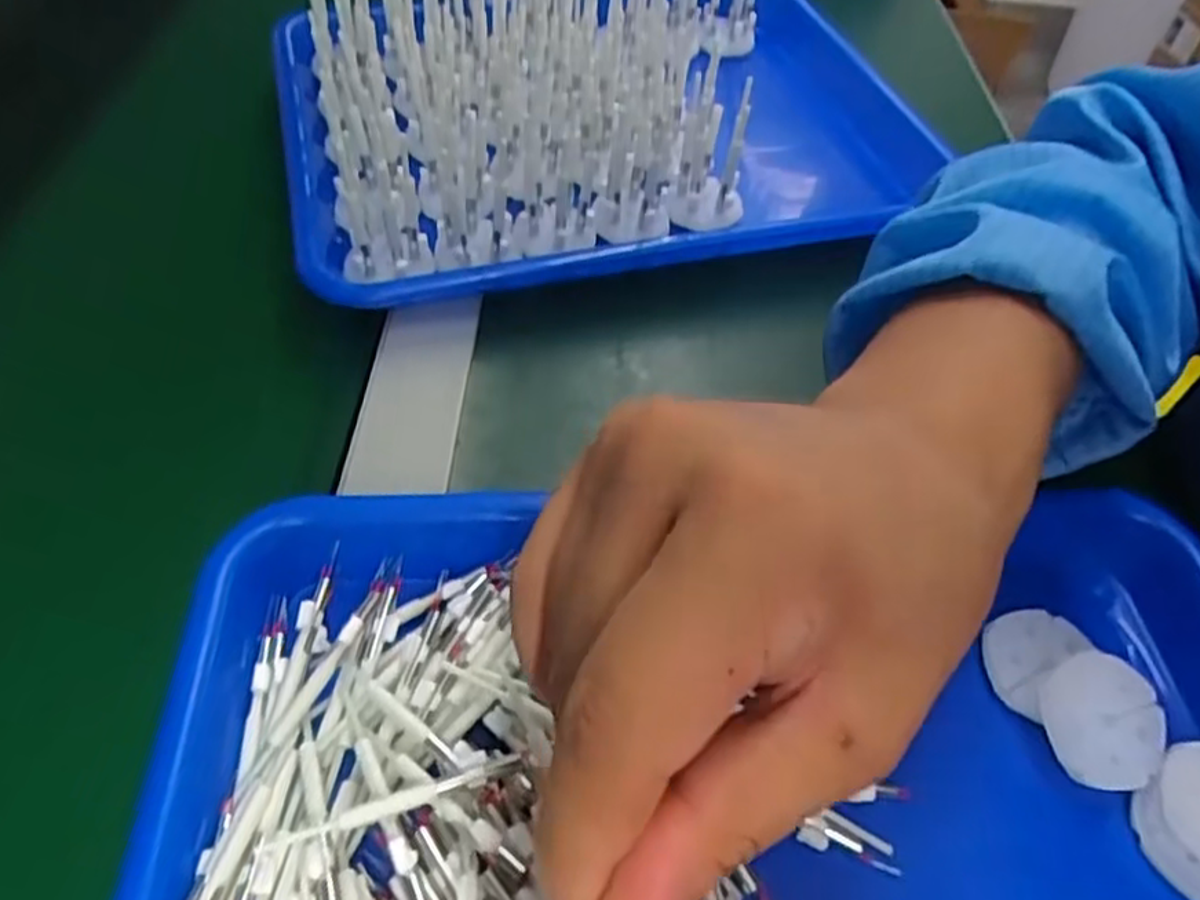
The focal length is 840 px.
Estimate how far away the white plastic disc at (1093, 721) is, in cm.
25.5
